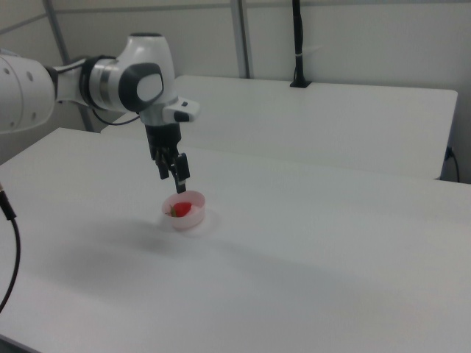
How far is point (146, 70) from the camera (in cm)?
83.5
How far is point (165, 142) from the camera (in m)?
0.964
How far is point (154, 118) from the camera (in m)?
0.930
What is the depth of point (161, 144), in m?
0.966
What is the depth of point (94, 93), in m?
0.840
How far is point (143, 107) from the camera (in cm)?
85.8
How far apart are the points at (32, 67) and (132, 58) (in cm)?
22.4
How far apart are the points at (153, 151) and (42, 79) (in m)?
0.434
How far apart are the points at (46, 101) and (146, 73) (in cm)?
22.4
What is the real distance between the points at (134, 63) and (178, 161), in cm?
23.1
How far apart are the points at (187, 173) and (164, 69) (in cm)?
23.0
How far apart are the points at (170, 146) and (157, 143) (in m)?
0.029
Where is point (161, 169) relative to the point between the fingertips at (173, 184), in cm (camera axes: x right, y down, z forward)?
-3.1, -3.5, 1.6
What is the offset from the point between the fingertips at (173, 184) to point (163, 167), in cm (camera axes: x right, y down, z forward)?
-2.5, -4.0, 1.7
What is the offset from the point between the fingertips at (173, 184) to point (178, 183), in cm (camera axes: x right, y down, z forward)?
1.9, -0.3, -5.2
